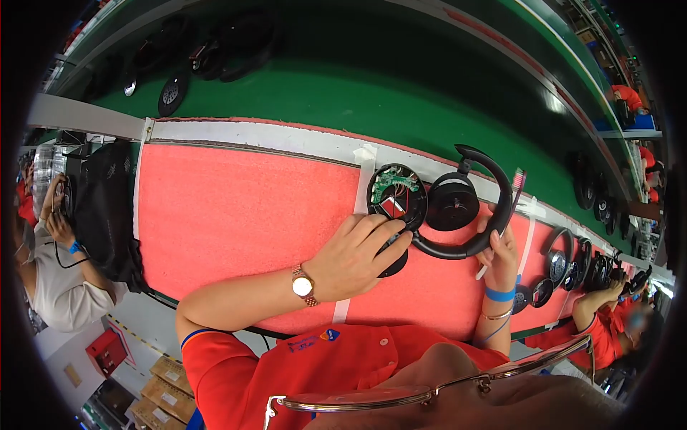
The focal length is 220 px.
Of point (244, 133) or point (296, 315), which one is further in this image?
point (296, 315)

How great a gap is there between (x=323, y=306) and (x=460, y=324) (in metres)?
0.260

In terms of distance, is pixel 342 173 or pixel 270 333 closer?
pixel 342 173

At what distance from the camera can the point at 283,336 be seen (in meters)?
0.317

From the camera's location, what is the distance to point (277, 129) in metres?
0.276

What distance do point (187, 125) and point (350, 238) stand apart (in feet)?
1.036

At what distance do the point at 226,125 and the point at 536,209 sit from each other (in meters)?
0.592

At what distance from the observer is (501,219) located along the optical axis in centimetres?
24.4

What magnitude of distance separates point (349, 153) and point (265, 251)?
177 millimetres

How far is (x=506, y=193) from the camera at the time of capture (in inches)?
9.06

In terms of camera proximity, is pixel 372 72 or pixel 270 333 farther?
pixel 270 333

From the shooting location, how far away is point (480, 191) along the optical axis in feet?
1.043

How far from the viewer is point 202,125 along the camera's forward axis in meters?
0.263

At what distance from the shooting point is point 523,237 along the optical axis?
32.8 centimetres

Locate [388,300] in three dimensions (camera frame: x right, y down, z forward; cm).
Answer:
(6.4, 12.2, 31.6)

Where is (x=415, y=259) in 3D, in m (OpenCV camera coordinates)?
(0.101, 0.058, 0.310)

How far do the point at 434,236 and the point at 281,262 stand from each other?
22.5cm

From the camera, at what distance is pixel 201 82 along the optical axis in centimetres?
24.0

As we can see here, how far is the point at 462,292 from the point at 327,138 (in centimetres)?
33.2

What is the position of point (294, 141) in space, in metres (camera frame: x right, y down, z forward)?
(-0.072, -0.108, 0.280)

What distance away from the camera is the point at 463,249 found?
28.9 cm
